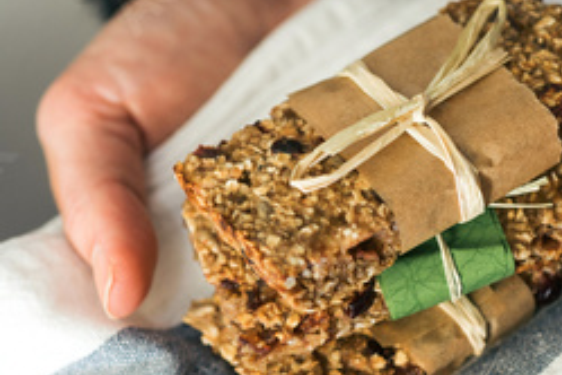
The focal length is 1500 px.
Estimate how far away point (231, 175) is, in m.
0.382
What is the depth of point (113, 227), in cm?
40.9
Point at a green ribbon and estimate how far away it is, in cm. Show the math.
Location: (429, 269)
Opposite edges: (384, 299), (504, 238)
Size in the image = √((504 − 384)² + (299 − 238)²) = 135 px
Real size ≈ 3.5 cm
Depth = focal length × real size / size in the image = 1500 × 3.5 / 135 = 38.9 cm
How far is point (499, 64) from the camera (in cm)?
39.4
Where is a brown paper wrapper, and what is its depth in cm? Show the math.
Location: (463, 116)
Opposite edges: (294, 93), (556, 161)
Size in the image = √((556 − 294)² + (161 − 93)²) = 271 px
Real size ≈ 6.9 cm
Depth = focal length × real size / size in the image = 1500 × 6.9 / 271 = 38.2 cm
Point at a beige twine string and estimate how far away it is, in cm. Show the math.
Location: (416, 111)
Opposite edges: (305, 193), (506, 14)
Size in the image = √((506 − 305)² + (193 − 14)²) = 269 px
Real size ≈ 6.8 cm
Depth = focal length × real size / size in the image = 1500 × 6.8 / 269 = 37.9 cm
